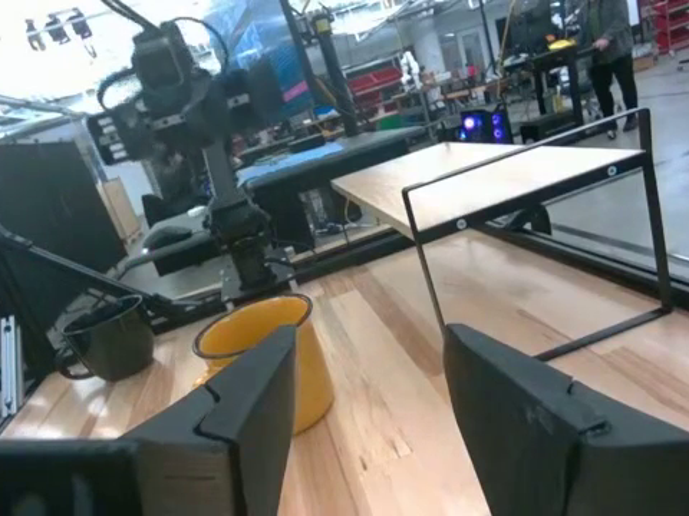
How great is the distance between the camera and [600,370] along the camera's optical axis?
373mm

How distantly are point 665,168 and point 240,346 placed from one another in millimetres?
4038

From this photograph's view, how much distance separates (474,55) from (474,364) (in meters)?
4.466

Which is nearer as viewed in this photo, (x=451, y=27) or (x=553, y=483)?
(x=553, y=483)

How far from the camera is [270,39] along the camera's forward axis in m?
1.051

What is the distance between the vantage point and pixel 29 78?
153.56 inches

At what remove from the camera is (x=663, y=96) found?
5.246m

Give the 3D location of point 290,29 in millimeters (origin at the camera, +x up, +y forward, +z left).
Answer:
(492, 995, 117)

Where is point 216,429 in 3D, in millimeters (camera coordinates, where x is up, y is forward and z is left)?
(-22, 60, 17)

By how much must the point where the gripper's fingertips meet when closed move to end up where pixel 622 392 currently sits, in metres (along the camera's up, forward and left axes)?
(-0.079, 0.236, -0.196)

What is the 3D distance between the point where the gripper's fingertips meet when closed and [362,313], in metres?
0.496

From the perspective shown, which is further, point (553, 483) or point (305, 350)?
point (305, 350)

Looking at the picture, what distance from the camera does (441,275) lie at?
0.635 metres

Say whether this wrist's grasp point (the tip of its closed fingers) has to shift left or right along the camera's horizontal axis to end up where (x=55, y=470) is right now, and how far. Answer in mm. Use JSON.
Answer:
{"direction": "left", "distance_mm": 28}

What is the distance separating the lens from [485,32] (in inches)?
153.25

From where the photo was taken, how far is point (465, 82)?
4.003 metres

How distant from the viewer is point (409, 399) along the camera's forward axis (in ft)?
1.336

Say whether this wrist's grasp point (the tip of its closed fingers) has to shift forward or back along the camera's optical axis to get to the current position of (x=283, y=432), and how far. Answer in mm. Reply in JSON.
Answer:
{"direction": "back", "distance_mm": 22}

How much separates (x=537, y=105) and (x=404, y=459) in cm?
400.9

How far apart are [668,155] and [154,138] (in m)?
4.141

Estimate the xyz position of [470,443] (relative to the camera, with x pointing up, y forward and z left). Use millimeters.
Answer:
(-36, 91, -24)

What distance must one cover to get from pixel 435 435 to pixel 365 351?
0.517ft

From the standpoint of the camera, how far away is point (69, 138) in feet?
13.595

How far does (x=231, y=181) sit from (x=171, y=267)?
45.9cm

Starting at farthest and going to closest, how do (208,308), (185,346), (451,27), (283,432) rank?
(451,27) > (208,308) > (185,346) > (283,432)

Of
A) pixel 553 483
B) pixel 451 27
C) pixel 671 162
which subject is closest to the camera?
pixel 553 483

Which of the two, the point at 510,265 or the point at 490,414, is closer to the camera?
the point at 490,414
